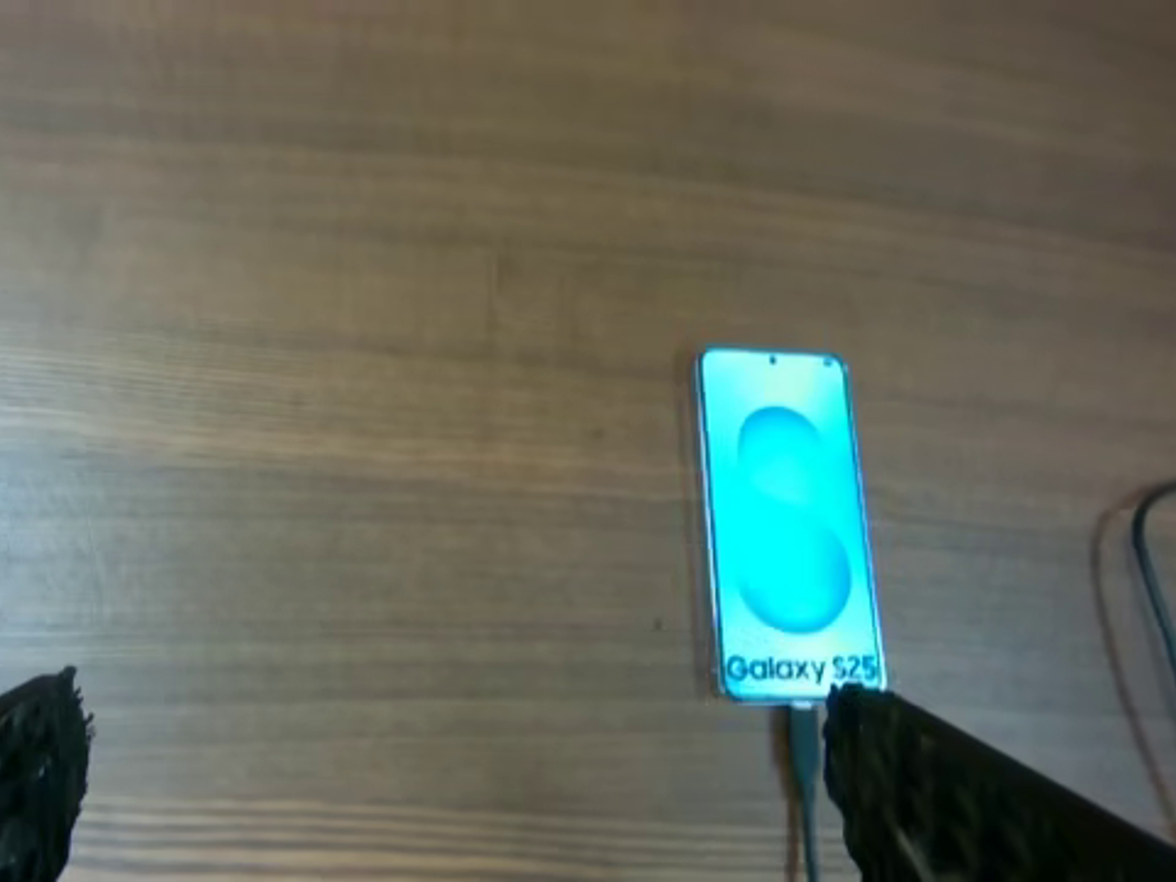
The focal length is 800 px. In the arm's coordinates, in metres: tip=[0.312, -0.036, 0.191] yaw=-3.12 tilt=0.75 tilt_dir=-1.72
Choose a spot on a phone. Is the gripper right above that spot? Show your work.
Phone: at (795, 601)
Where the gripper would land: (380, 688)
Offset right in the picture ≈ 0.165 m
Offset up in the picture ≈ 0.034 m
Picture right, in the arm's axes = (cos(yaw), sin(yaw)) = (cos(-3.12), sin(-3.12)) = (-1.000, -0.022)
Picture up, in the arm's axes = (-sin(yaw), cos(yaw)) = (0.022, -1.000)
Move = offset right × picture right + offset up × picture up = 0.165 × (-1.000, -0.022) + 0.034 × (0.022, -1.000) = (-0.164, -0.038) m
Target = tip + move = (0.312, -0.036) + (-0.164, -0.038) = (0.148, -0.074) m
Distance to move = √((-0.164)² + (-0.038)²) = 0.168 m
Lined up (within 0.02 m)? 0.168 ≥ 0.02, so no
